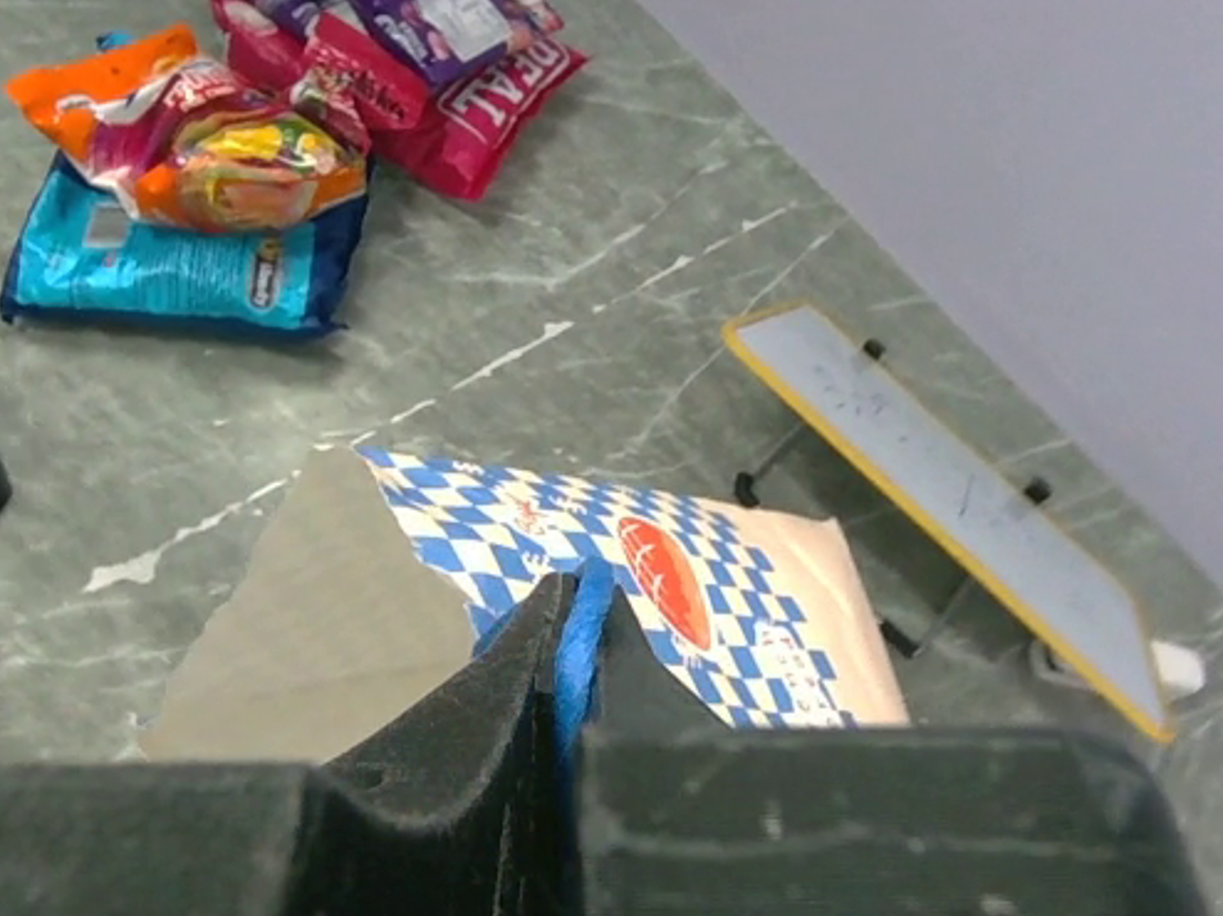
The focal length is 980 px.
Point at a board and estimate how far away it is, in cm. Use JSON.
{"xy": [1050, 583], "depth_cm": 52.9}
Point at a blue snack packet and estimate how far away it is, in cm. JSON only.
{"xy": [87, 263], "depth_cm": 52.1}
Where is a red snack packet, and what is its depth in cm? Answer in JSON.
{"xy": [471, 125], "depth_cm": 63.9}
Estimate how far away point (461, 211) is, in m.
0.659
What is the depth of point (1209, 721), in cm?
64.2
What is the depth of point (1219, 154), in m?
0.570
